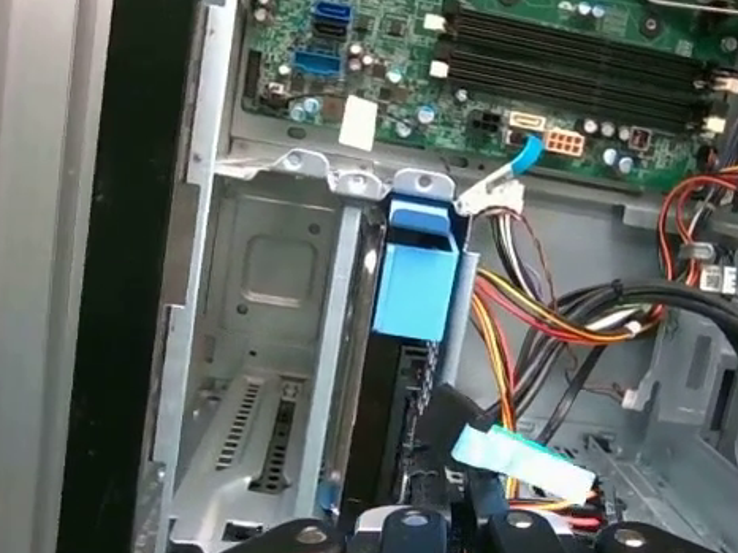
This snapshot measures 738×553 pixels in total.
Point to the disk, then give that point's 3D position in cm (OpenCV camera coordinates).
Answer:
(415, 287), at (1.4, 0.3, 18.1)

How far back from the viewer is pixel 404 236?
0.587ft

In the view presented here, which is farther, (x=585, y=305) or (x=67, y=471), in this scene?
(x=585, y=305)

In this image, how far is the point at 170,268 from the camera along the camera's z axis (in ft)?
0.543

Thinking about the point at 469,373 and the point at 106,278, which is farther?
the point at 469,373

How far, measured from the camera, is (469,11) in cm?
29.4

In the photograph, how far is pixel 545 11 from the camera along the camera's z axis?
0.301m

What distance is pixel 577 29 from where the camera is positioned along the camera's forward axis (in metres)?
0.303

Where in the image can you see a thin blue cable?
(524, 455)

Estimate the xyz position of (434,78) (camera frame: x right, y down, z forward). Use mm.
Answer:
(33, -98, 305)

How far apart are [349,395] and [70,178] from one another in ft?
0.709

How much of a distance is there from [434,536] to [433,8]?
259 millimetres

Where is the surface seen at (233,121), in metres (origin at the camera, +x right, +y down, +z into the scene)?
(-0.067, -0.077, 0.312)

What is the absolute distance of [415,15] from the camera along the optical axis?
0.299 metres

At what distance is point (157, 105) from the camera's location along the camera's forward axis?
0.153 metres

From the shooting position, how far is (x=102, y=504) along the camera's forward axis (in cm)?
17.2

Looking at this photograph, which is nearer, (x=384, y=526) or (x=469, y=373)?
(x=384, y=526)

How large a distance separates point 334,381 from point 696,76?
24.7 cm

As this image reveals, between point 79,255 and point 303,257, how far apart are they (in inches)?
4.54
